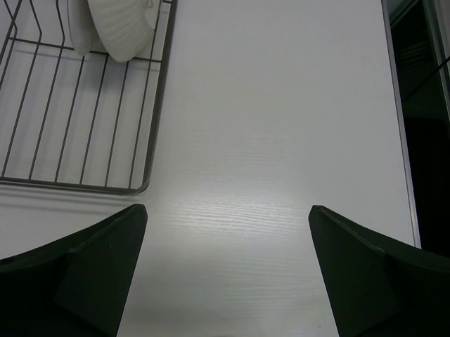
> How far must you still advance to be level with the dish rack @ (80, 116) (cm)?
22.6 cm
> What side-to-side motion aligns the claw with the dish rack @ (80, 116) (cm)?
left: 20.1 cm
